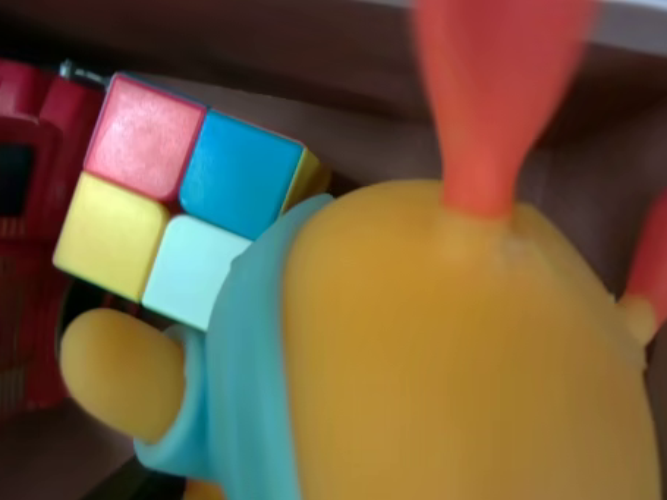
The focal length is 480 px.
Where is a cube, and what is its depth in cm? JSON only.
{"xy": [115, 223], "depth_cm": 11.0}
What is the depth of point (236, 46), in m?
0.12
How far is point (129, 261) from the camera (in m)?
0.11
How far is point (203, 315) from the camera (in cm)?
11.0
